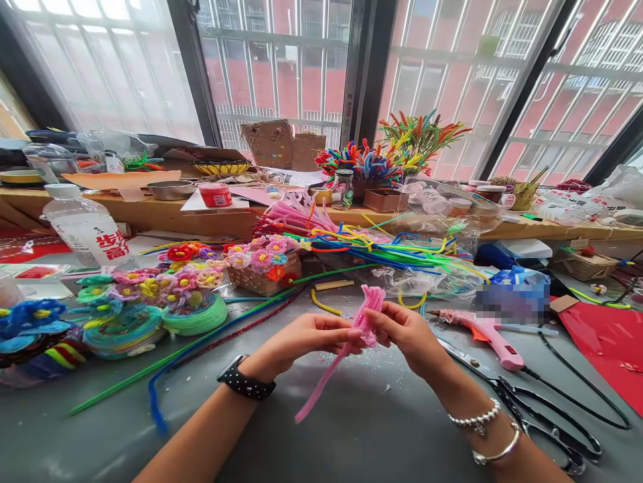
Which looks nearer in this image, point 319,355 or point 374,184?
point 319,355

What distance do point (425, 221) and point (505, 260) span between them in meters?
0.271

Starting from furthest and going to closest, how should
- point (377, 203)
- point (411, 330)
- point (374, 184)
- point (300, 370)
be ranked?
point (374, 184), point (377, 203), point (300, 370), point (411, 330)

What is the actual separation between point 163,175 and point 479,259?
0.949m

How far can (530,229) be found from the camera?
0.508 metres

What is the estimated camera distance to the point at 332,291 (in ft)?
1.426

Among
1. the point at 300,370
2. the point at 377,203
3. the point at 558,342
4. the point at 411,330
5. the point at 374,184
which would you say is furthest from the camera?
the point at 374,184

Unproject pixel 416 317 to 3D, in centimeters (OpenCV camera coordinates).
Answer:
(11.4, 12.1, 24.2)

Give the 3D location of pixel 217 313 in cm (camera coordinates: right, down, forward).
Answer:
(-15.0, 14.0, 33.9)

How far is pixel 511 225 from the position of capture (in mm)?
517

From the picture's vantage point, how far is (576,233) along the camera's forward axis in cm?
51.1

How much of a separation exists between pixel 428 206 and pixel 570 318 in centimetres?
41.3

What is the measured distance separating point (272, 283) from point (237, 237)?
1.134ft

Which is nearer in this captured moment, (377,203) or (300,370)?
(300,370)

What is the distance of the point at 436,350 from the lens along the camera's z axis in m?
0.210

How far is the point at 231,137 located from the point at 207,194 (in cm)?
79.5

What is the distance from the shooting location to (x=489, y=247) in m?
0.565

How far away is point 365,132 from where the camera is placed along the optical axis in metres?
0.929

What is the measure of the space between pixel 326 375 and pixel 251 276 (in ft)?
0.774

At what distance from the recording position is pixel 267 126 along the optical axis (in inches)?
39.29

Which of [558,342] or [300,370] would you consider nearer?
[300,370]

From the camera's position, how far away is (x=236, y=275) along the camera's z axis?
0.425 metres

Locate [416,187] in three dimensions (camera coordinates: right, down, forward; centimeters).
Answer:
(32.2, -24.4, 67.6)
